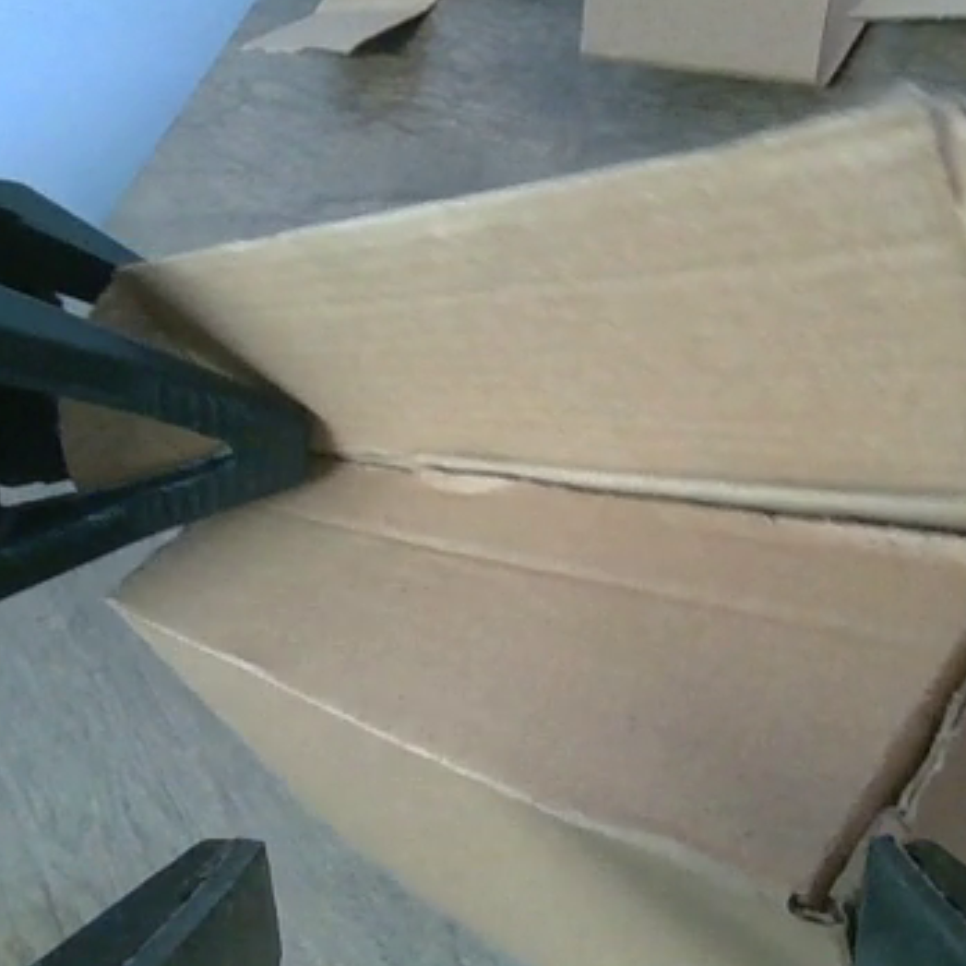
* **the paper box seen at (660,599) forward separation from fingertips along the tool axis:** 0.047 metres
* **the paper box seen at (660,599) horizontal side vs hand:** right
